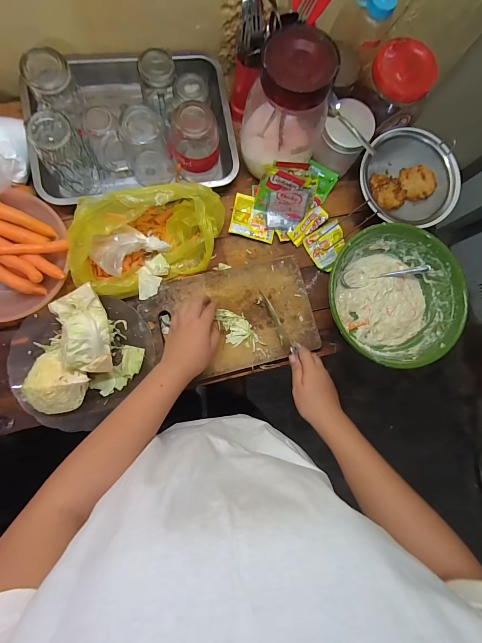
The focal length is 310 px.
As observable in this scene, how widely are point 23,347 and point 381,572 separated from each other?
534 mm

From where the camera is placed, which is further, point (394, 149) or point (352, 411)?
point (352, 411)

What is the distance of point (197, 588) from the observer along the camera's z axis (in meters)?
0.174

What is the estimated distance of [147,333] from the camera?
0.513 metres

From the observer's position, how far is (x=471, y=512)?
51.62 inches

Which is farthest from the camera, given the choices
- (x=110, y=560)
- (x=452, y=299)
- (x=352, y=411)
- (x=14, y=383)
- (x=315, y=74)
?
(x=352, y=411)

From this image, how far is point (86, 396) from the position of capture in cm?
49.0

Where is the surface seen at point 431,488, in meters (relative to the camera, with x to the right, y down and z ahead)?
(0.790, 0.691, 1.281)

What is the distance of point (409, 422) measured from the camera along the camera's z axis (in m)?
1.310

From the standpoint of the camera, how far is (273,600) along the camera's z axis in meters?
0.173

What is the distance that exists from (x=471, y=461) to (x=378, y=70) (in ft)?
4.993

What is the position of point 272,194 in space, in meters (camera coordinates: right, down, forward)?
(0.056, -0.225, 0.550)

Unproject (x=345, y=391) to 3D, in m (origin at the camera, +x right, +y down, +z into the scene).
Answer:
(0.457, 0.308, 1.355)

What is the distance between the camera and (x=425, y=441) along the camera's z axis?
1.312 meters

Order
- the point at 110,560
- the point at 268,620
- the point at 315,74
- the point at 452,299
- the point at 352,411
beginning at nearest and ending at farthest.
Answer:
the point at 268,620 < the point at 110,560 < the point at 315,74 < the point at 452,299 < the point at 352,411

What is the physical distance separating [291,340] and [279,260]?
15.0 cm

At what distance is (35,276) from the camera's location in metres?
0.470

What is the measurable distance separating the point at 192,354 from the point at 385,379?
1095 millimetres

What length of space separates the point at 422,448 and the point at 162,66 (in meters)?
1.529

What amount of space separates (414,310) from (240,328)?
33.2cm

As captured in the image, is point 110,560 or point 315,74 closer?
point 110,560

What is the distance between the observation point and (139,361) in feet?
1.647

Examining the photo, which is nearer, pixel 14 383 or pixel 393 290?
pixel 14 383
